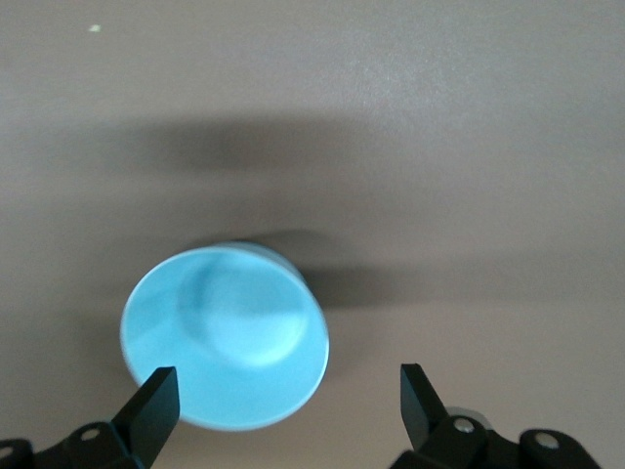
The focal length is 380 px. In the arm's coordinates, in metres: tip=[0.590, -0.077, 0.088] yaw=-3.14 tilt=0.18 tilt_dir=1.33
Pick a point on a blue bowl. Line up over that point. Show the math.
Blue bowl: at (227, 313)
Where the gripper would land: (303, 285)
Gap right in the image ≈ -0.053 m
Gap up in the image ≈ -0.022 m
Image right, in the arm's axes = (cos(yaw), sin(yaw)) = (cos(-3.14), sin(-3.14)) = (-1.000, -0.002)
Image up, in the arm's axes = (-sin(yaw), cos(yaw)) = (0.002, -1.000)
Move = gap right * image right + gap up * image up = -0.053 * (-1.000, -0.002) + (-0.022) * (0.002, -1.000) = (0.053, 0.022) m
New position = tip + move = (0.590, -0.077) + (0.053, 0.022) = (0.643, -0.055) m
Distance to move = sqrt(0.053^2 + 0.022^2) = 0.057 m
Lined up to begin with (within 0.02 m)? 0.057 >= 0.02, so no
